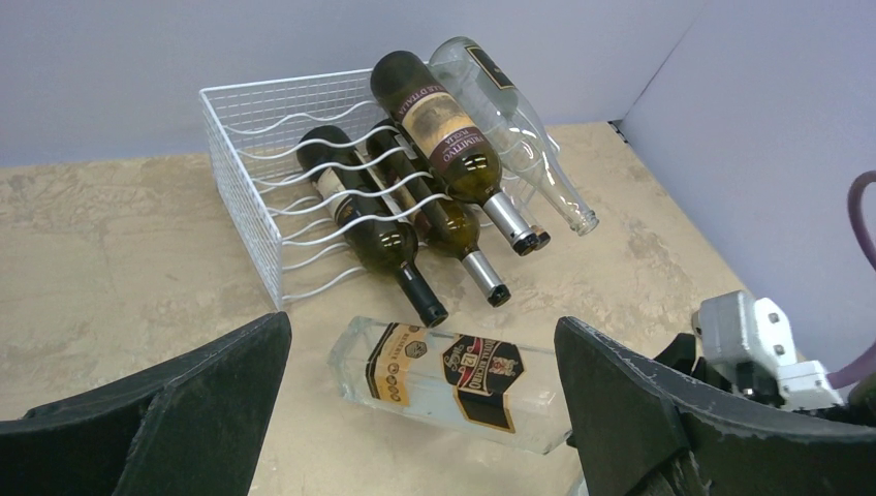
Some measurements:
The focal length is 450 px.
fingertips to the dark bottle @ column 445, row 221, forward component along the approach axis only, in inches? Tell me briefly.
About 12.4 inches.

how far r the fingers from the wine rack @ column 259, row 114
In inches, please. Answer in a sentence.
It measures 17.6 inches.

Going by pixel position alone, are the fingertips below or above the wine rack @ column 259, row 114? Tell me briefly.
In the image, the fingertips are below the wine rack @ column 259, row 114.

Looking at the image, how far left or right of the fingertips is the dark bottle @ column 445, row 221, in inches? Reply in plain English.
0.4 inches to the right to line up with the dark bottle @ column 445, row 221.

